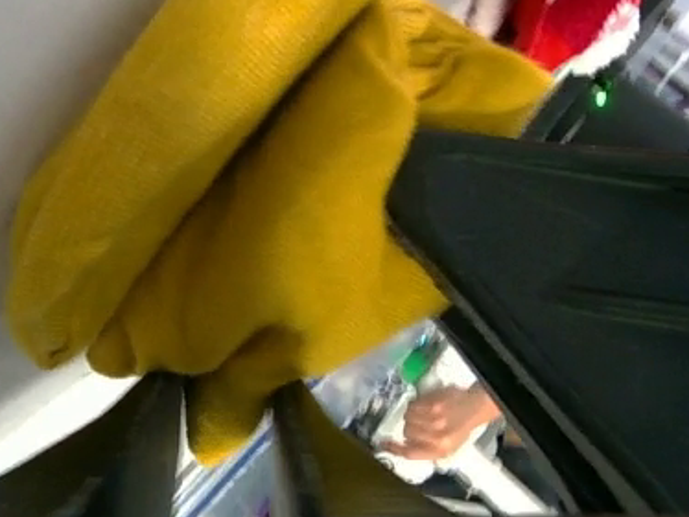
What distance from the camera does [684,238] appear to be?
11.9 centimetres

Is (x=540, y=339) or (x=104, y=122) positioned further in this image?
(x=540, y=339)

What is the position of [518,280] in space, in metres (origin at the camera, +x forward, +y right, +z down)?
(0.117, 0.027, 0.004)

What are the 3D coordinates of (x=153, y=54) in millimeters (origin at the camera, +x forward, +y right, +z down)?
(86, -23, -25)

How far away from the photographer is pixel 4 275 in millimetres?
98

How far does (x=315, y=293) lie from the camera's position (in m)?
0.11

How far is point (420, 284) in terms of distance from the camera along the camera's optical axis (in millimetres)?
126

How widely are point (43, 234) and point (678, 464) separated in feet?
0.32

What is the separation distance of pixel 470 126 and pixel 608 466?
5.8cm

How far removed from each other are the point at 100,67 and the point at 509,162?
6.5 centimetres

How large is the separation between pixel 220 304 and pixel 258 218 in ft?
0.05

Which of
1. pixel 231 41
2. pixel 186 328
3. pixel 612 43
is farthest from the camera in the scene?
pixel 612 43

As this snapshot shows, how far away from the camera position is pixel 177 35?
86mm

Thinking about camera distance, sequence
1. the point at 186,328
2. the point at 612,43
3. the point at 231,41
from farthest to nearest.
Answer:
the point at 612,43 → the point at 186,328 → the point at 231,41

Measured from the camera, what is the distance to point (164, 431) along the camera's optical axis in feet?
0.39

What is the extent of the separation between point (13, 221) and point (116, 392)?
0.04 m

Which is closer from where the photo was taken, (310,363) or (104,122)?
(104,122)

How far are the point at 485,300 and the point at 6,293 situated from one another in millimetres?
73

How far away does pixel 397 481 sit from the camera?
87 mm

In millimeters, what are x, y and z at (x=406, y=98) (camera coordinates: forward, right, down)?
(106, 9, -23)

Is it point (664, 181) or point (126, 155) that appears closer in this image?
point (126, 155)

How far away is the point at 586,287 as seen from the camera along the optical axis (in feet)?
0.38

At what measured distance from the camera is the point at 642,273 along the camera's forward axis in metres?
0.12
